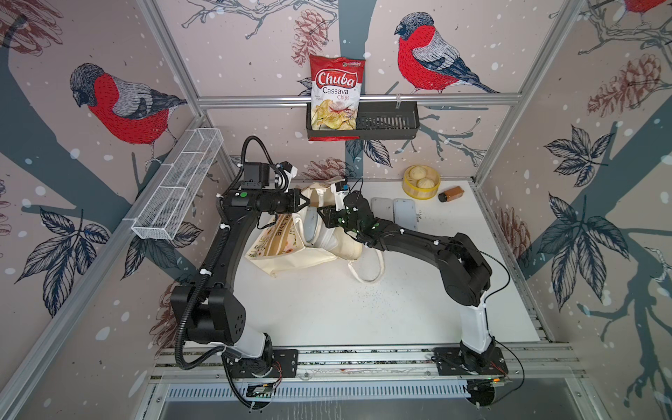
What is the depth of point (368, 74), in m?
0.908
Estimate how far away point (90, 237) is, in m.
0.575
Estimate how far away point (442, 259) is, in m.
0.516
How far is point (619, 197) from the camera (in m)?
0.616
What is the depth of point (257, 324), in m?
0.839
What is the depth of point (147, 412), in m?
0.684
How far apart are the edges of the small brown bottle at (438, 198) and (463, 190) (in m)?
0.127
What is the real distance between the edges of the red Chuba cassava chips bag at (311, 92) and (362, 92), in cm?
17.2
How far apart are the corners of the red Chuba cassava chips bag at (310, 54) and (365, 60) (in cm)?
18.3
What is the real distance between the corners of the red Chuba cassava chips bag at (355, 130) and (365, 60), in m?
0.228
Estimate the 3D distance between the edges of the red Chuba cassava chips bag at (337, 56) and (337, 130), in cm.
23.6
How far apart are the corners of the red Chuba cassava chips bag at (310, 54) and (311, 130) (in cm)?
23.9
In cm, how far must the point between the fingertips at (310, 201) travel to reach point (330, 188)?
7.7
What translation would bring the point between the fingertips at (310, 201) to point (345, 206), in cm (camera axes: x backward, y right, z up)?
9.3, 11.0, -1.6
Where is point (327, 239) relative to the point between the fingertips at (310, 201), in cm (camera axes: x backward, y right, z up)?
-11.6, 4.5, -13.6
